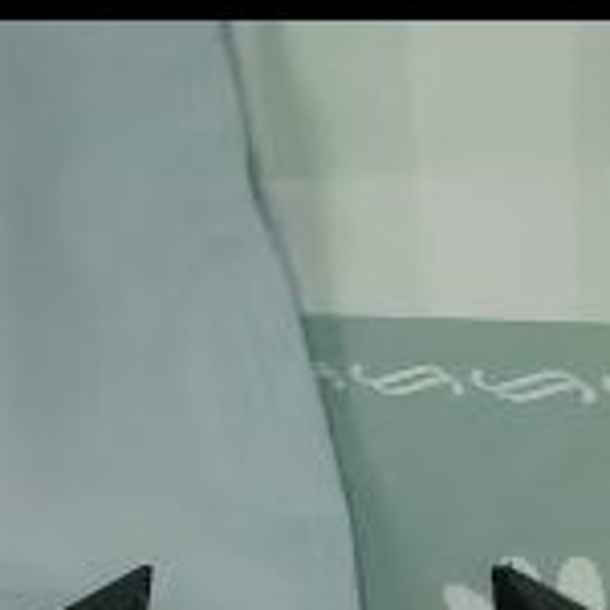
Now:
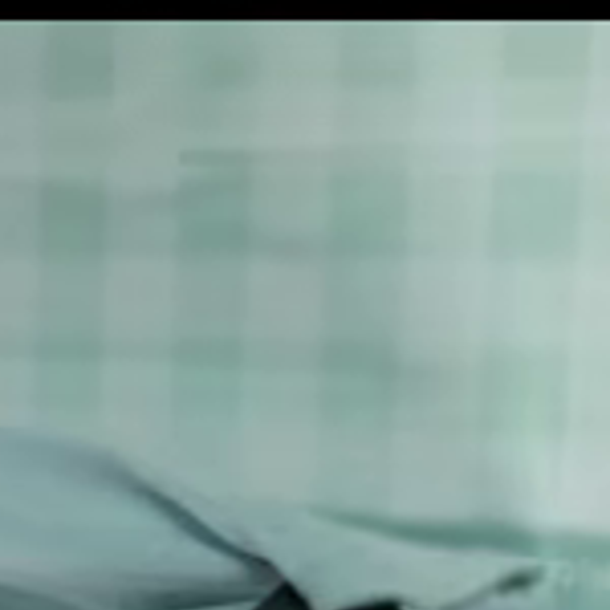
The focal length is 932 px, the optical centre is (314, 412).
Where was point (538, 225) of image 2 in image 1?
out of view
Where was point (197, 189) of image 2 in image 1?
out of view
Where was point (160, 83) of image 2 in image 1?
out of view
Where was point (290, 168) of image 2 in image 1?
out of view
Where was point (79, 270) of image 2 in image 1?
out of view
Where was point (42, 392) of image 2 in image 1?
out of view
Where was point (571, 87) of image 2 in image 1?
out of view
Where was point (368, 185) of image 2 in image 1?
out of view
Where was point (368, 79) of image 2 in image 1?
out of view
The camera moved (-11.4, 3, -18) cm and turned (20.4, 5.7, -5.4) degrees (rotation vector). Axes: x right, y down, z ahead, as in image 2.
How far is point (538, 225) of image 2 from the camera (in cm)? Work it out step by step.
In image 1: out of view, so can't triangulate
Depth by eye ≈ 44.1 cm
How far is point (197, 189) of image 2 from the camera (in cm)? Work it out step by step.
In image 1: out of view, so can't triangulate
Depth by eye ≈ 48.1 cm
